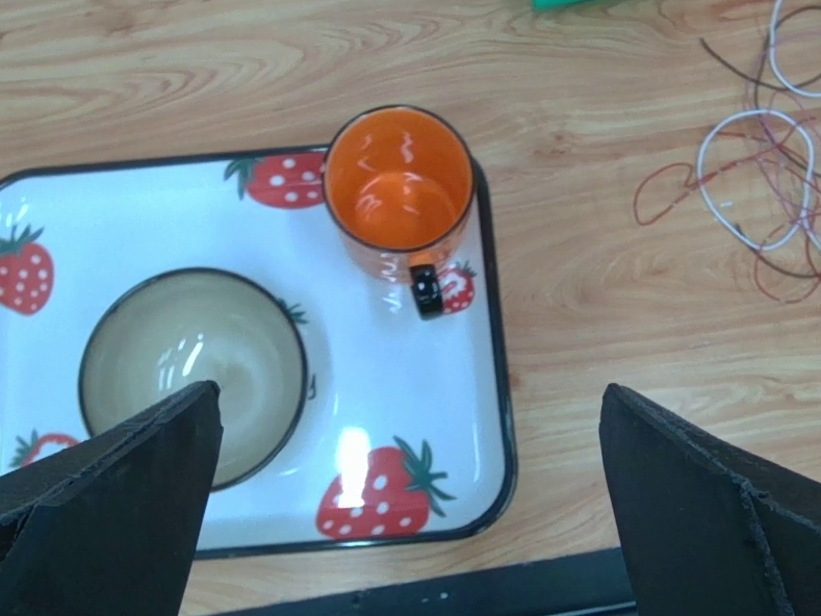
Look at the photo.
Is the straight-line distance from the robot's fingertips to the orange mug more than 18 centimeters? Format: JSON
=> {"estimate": true}
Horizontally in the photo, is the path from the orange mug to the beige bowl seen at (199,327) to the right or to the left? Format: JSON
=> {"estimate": "left"}
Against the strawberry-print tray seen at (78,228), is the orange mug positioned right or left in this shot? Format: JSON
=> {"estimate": "right"}
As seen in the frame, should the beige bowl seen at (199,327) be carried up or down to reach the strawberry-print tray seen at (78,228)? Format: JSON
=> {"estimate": "up"}
